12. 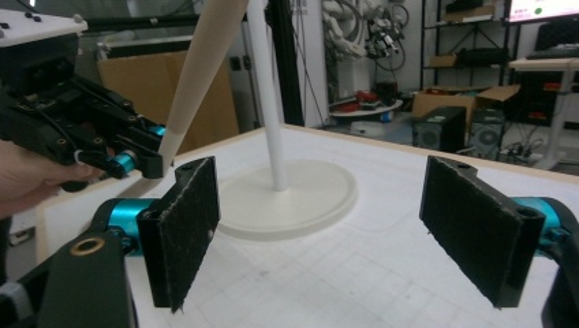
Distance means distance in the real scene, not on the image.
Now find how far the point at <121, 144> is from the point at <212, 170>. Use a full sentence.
The segment joining the point at <212, 170> and the point at <121, 144> has a length of 0.6 ft.

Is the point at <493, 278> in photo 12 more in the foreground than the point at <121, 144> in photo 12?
yes

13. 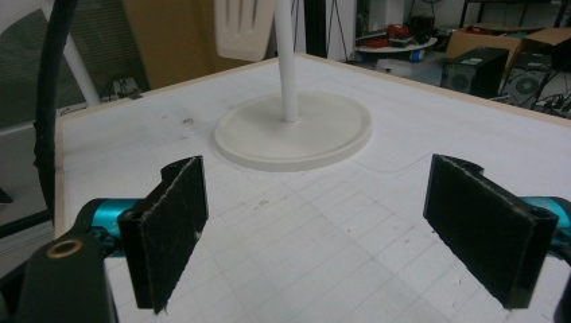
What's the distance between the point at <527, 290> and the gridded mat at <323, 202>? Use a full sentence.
Between the point at <527, 290> and the gridded mat at <323, 202>, the distance is 0.7 ft.

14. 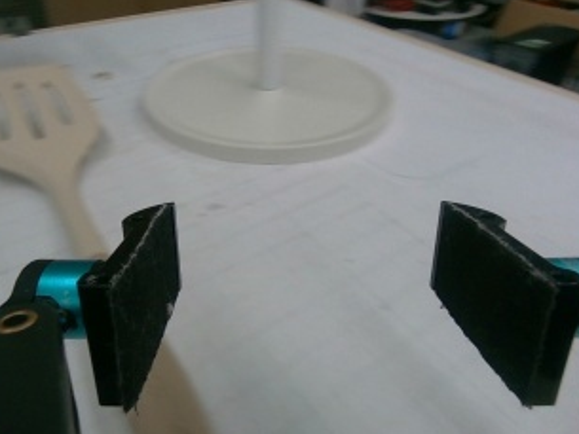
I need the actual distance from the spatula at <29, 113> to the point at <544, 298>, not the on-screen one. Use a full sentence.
The spatula at <29, 113> and the point at <544, 298> are 1.0 ft apart.

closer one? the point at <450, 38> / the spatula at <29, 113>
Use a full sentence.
The nearer to the camera, of the point at <450, 38> and the spatula at <29, 113>, is the spatula at <29, 113>.

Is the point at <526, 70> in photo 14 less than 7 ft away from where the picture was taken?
yes

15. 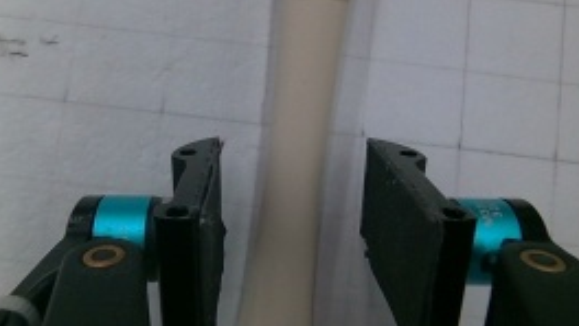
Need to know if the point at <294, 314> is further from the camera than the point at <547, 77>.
no

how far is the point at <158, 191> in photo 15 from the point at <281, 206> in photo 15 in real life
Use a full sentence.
The distance from the point at <281, 206> in photo 15 to the point at <158, 191> in photo 15 is 0.1 ft.

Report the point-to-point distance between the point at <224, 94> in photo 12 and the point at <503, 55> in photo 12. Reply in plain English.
Straight-line distance, the point at <224, 94> in photo 12 to the point at <503, 55> in photo 12: 7.5 ft.

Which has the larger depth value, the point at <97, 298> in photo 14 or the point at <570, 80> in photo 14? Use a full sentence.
For the point at <97, 298> in photo 14 versus the point at <570, 80> in photo 14, the deeper object is the point at <570, 80> in photo 14.

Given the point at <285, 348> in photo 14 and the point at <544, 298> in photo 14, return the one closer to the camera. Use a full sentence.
Weighing the point at <285, 348> in photo 14 against the point at <544, 298> in photo 14 for camera distance, the nearer is the point at <544, 298> in photo 14.

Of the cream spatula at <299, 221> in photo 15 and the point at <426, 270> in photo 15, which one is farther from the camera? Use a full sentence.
Between the point at <426, 270> in photo 15 and the cream spatula at <299, 221> in photo 15, the more distant from the lens is the cream spatula at <299, 221> in photo 15.

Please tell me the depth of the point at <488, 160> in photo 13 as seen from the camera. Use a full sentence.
The depth at the point at <488, 160> in photo 13 is 1.0 ft.

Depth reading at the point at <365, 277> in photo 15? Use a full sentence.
The depth of the point at <365, 277> in photo 15 is 0.4 ft.

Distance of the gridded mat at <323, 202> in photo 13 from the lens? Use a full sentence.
The range from the camera to the gridded mat at <323, 202> in photo 13 is 0.9 ft.

